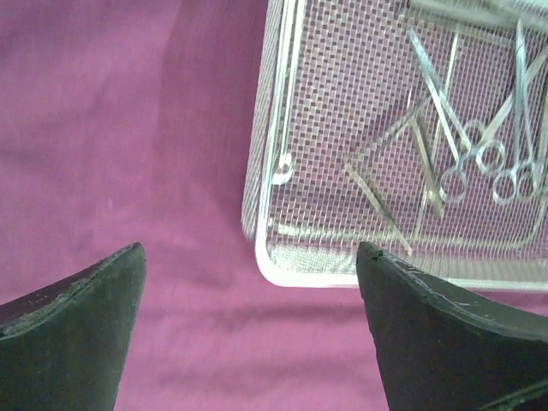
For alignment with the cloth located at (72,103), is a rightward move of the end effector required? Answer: no
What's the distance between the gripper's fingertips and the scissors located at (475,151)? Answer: roughly 288 mm
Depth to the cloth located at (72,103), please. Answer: roughly 244 mm
